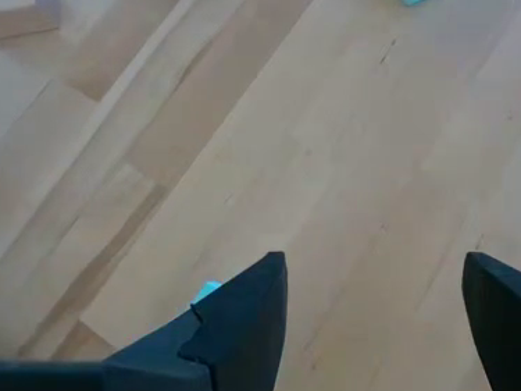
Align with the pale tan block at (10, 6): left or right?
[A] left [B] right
[A] left
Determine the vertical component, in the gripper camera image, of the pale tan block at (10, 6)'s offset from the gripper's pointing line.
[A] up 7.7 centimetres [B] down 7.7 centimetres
[A] up 7.7 centimetres
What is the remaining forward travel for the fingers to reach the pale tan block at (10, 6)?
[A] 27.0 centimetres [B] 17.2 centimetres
[A] 27.0 centimetres
